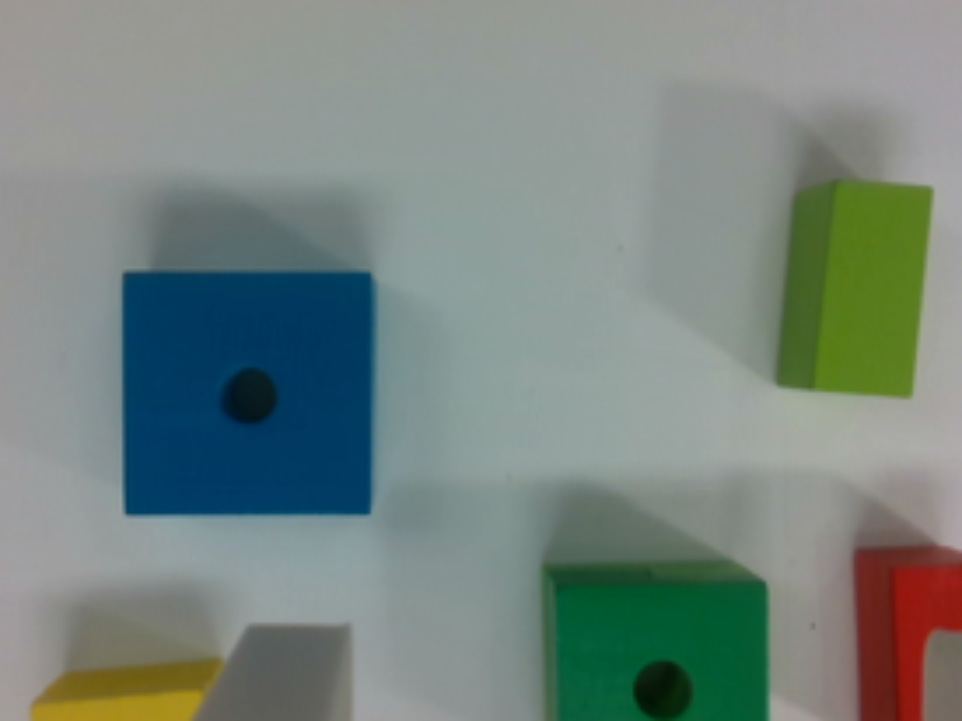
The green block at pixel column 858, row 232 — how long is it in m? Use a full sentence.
From one end to the other, the green block at pixel column 858, row 232 is roughly 0.057 meters.

